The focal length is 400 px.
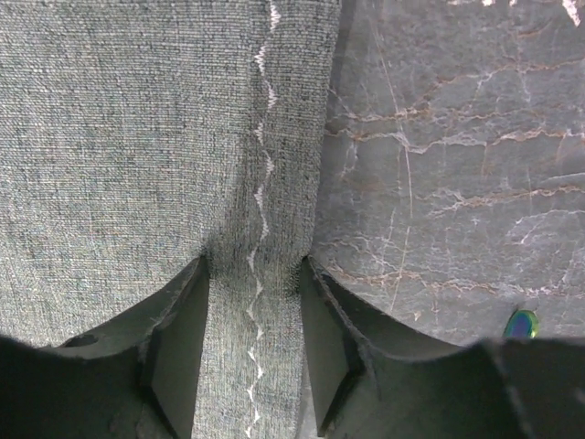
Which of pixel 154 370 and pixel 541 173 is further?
pixel 541 173

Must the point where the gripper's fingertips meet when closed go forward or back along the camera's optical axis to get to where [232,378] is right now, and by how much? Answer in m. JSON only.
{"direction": "forward", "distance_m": 0.022}

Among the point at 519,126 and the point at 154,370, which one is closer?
the point at 154,370

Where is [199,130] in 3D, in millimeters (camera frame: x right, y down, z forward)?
(-31, -30, 130)

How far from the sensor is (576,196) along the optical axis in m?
0.146

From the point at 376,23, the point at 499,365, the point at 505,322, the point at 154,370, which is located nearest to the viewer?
the point at 499,365

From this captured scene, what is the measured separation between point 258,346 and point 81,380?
12.5cm

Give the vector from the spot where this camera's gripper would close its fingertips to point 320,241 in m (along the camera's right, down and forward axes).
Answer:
(0.025, -0.009, 0.001)

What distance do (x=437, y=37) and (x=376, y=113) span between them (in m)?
0.028

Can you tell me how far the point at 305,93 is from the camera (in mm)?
126

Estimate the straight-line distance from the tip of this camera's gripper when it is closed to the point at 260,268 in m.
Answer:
0.003

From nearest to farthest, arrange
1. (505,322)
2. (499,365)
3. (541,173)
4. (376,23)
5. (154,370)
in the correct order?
(499,365)
(154,370)
(376,23)
(541,173)
(505,322)

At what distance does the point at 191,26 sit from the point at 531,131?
11.4 cm

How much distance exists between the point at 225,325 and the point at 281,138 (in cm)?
8.0

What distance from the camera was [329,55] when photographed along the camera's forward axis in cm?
12.2

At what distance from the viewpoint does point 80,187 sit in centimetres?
13.6

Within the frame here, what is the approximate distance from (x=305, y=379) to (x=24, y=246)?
12.9 cm

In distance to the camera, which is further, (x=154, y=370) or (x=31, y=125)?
(x=31, y=125)

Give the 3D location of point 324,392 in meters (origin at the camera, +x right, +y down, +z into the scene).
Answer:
(0.007, 0.040, 0.092)

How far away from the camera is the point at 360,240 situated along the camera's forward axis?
0.150 meters

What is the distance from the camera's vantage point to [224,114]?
0.128m

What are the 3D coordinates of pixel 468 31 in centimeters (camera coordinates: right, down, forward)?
(5.2, -5.6, 12.3)

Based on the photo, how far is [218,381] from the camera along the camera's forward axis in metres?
0.172

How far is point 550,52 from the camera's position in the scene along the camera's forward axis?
0.416ft

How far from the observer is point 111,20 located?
11.5 centimetres

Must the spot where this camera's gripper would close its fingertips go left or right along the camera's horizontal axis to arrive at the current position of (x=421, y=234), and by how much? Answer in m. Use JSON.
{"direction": "right", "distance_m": 0.062}

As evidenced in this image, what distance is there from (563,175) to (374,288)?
7.5 cm
